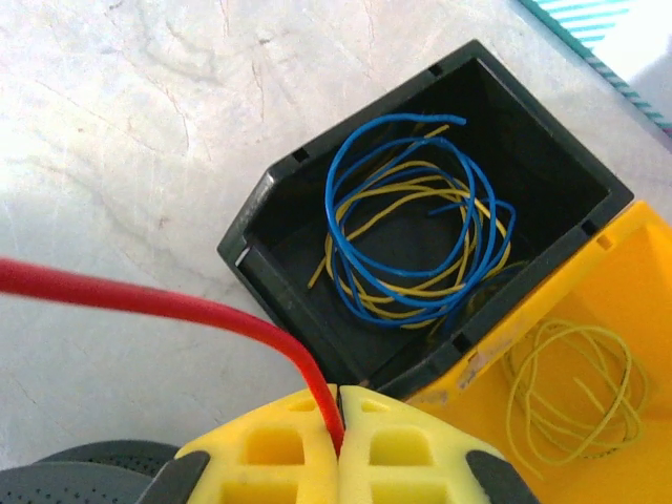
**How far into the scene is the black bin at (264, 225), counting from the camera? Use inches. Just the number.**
8.7

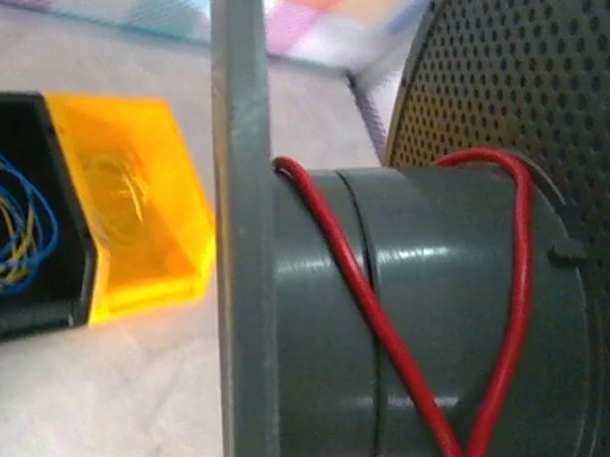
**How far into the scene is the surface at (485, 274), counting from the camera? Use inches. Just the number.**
4.9

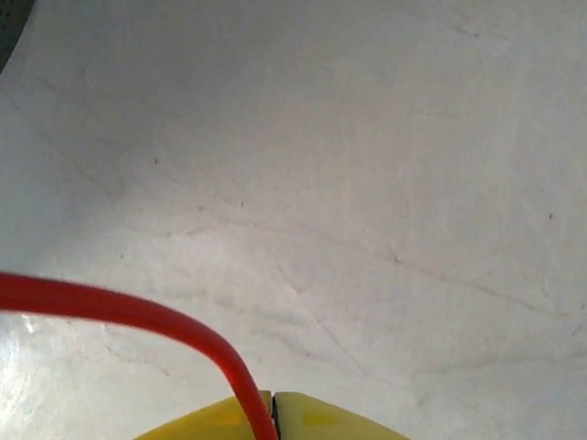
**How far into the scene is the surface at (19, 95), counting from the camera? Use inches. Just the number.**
8.0

